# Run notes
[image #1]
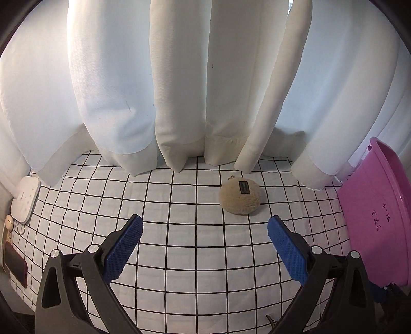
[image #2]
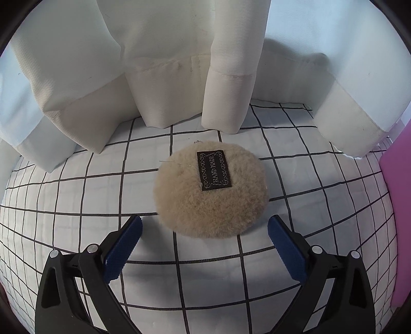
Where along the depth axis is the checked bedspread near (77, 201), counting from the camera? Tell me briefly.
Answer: Looks like 11.9 centimetres.
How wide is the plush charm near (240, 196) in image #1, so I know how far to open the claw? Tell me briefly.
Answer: roughly 7.4 centimetres
